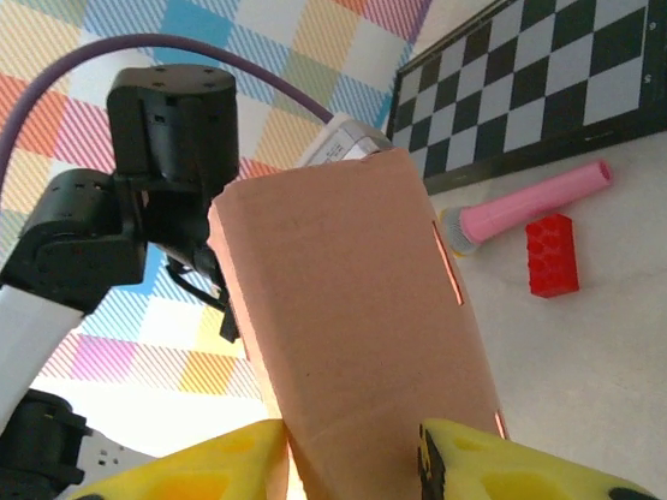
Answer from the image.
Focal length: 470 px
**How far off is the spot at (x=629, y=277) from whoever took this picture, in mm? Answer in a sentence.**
The estimated depth of the spot at (x=629, y=277) from the camera is 334 mm.

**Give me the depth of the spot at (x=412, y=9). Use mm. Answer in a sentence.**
From the lens, the spot at (x=412, y=9) is about 755 mm away.

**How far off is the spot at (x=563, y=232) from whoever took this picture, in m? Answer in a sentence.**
Measured from the camera, the spot at (x=563, y=232) is 0.378 m away.

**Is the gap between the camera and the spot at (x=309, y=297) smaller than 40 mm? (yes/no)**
No.

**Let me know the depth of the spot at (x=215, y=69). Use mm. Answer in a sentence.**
The camera sees the spot at (x=215, y=69) at a depth of 288 mm.

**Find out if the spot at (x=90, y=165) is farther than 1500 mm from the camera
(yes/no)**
No.

